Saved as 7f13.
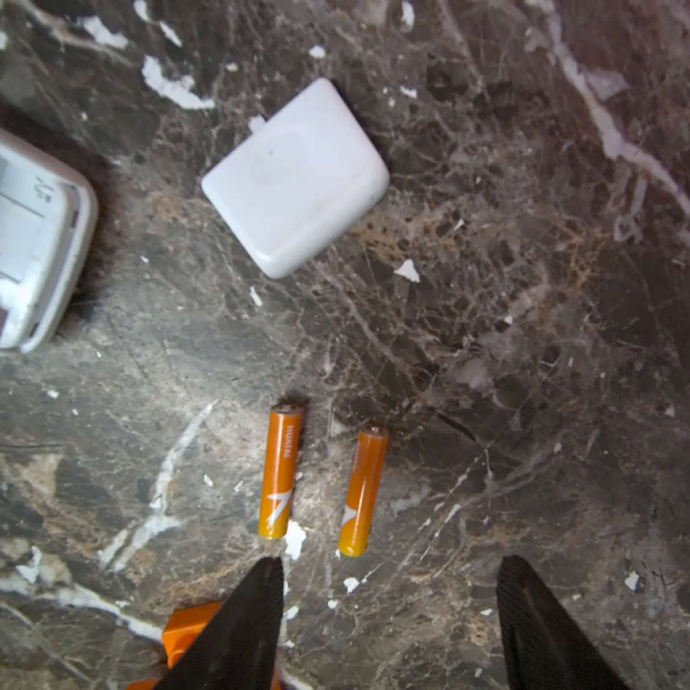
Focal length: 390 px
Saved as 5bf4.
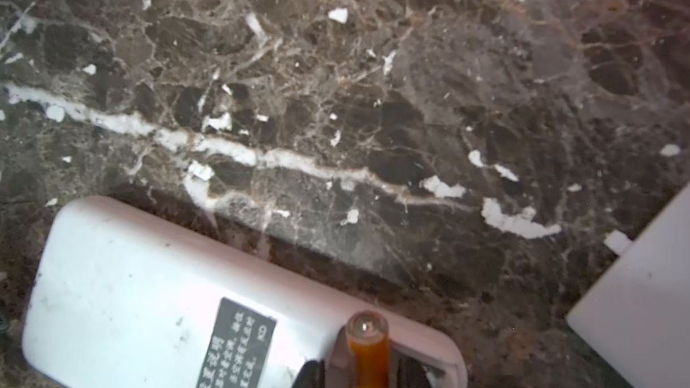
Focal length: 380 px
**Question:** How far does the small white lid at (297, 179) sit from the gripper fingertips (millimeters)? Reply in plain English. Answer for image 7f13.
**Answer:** Distance from the claw tips to the small white lid at (297, 179) is estimated at 106 mm.

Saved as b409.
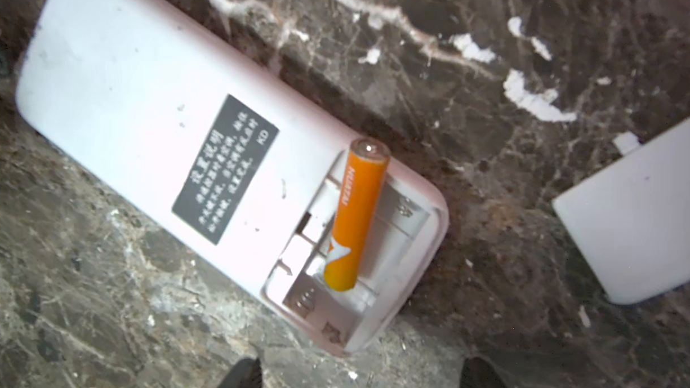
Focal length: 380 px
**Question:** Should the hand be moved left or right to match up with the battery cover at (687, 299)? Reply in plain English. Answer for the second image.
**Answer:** To center on the battery cover at (687, 299), the arm must translate right.

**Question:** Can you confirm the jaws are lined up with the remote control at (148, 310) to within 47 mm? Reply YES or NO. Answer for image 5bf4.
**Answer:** NO.

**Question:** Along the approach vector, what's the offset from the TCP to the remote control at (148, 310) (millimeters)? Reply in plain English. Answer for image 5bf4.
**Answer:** The fingertips would come level with the remote control at (148, 310) after a forward move of 20 mm.

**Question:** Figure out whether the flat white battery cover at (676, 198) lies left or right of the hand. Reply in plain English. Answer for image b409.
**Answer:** To line up with the flat white battery cover at (676, 198), the gripper must shift right.

